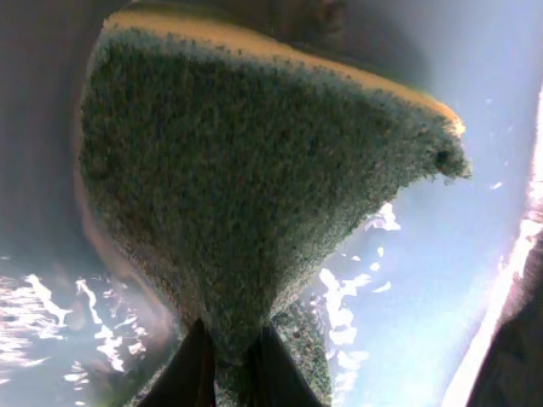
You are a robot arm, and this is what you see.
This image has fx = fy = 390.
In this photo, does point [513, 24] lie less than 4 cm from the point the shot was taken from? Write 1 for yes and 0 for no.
0

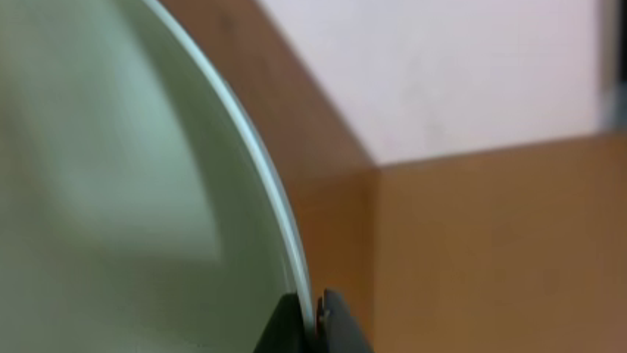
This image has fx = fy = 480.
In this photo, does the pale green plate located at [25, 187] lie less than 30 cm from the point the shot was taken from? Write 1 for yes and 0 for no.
1

